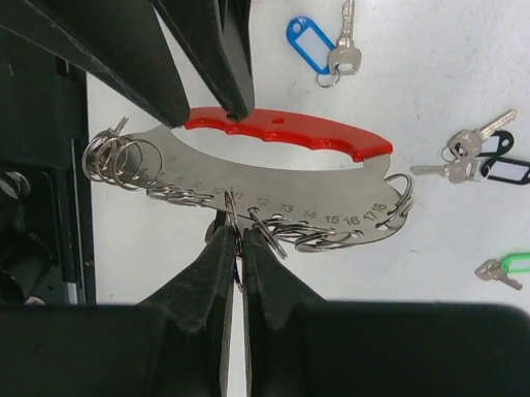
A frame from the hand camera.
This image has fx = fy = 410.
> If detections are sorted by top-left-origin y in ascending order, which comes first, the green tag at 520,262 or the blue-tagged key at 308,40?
The blue-tagged key
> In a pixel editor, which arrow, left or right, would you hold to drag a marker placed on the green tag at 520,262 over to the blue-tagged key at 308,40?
Left
